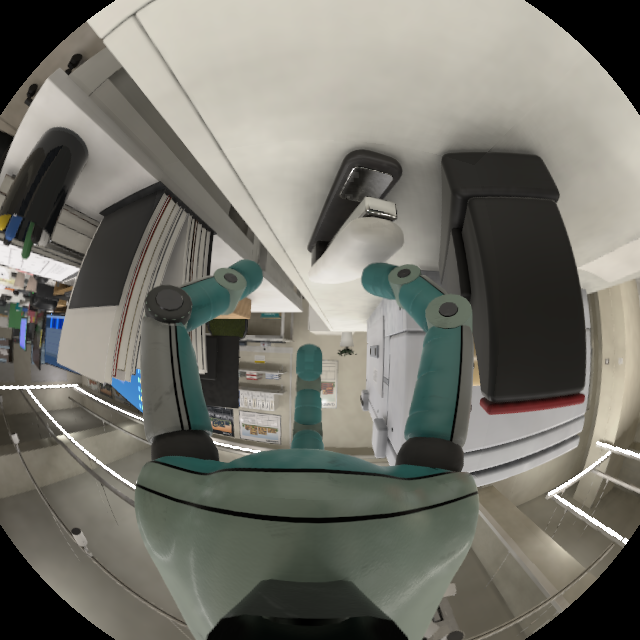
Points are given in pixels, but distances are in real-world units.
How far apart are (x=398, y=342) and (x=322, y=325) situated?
96.11 inches

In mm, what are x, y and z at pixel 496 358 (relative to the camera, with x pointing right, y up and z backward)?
(74, -16, -76)

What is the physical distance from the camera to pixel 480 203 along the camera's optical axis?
0.083 metres

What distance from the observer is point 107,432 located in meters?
2.797

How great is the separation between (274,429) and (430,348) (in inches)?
175.93

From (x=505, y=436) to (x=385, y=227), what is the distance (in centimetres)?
37.2

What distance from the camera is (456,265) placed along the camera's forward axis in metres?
0.120

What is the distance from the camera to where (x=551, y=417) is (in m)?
0.229

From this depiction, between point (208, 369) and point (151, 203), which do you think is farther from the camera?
point (208, 369)

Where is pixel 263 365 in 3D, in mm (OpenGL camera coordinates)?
(-1054, -849, -4124)

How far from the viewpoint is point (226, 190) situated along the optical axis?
13.9 cm

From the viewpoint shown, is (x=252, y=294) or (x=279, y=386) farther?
(x=279, y=386)

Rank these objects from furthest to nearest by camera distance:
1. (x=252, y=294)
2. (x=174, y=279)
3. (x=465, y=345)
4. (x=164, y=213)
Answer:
(x=252, y=294) → (x=174, y=279) → (x=164, y=213) → (x=465, y=345)

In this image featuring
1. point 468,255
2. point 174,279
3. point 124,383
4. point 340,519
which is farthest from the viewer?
point 124,383

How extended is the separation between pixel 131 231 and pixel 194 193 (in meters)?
0.161

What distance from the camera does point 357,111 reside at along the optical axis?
77 millimetres

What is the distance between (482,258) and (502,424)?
323 millimetres

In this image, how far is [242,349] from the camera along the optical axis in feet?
13.707

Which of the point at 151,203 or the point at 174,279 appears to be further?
the point at 174,279

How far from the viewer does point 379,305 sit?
0.525 m

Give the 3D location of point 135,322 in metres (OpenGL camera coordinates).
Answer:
(-0.258, -0.003, -0.247)

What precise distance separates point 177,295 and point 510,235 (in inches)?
5.62

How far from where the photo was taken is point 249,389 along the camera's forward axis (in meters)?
3.887
